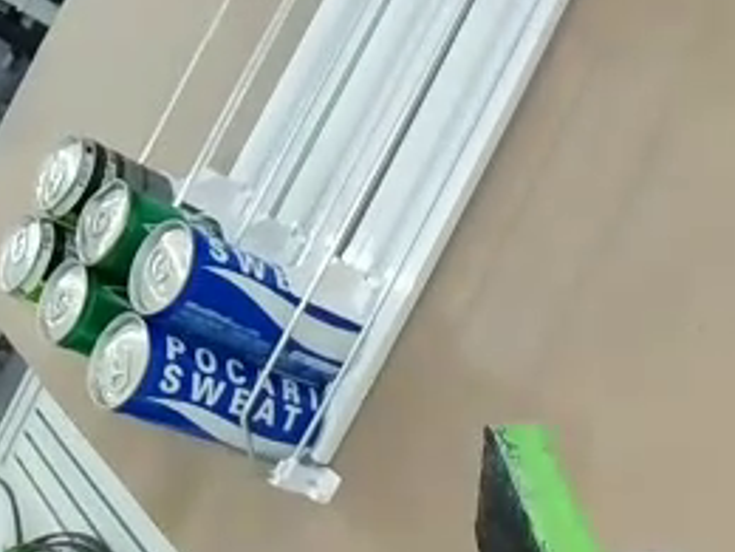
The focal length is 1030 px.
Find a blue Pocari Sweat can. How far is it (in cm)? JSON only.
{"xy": [159, 375], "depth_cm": 51.3}
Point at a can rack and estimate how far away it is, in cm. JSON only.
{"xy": [346, 188], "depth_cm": 64.8}
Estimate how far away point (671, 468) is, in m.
0.42
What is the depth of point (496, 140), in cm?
57.4
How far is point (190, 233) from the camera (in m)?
0.52
